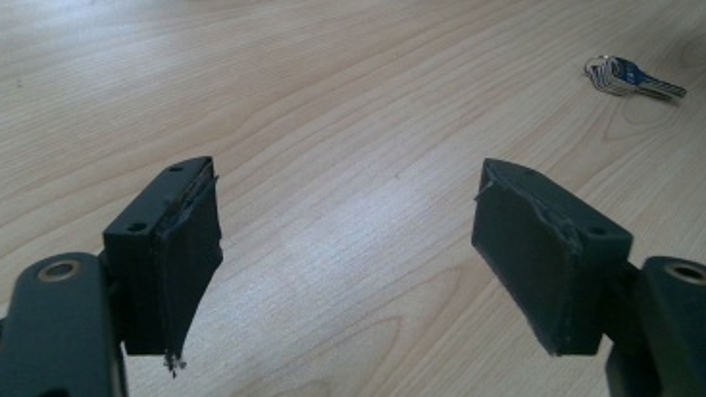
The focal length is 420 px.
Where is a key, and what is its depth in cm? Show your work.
Position in the image: (630, 76)
Edge pixels: (585, 67), (683, 95)
Apparent span = sqrt((683 - 585)^2 + (95 - 67)^2) = 102 px
Actual span: about 6.5 cm
Depth = focal length * actual span / apparent span = 420 * 6.5 / 102 = 26.8 cm
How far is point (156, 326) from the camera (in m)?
0.077
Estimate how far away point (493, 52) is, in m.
0.286
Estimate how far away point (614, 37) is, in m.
0.318
